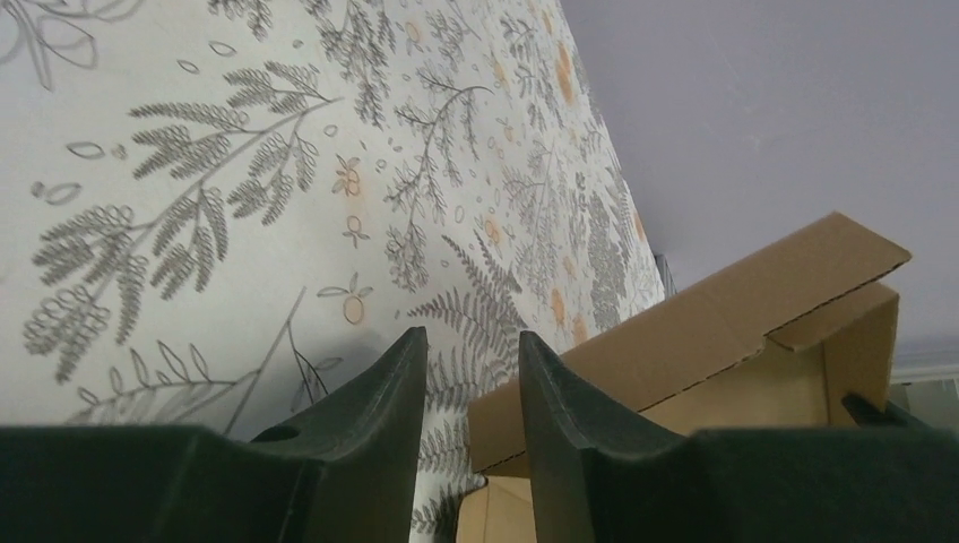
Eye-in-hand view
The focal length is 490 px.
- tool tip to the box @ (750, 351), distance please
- 80 mm
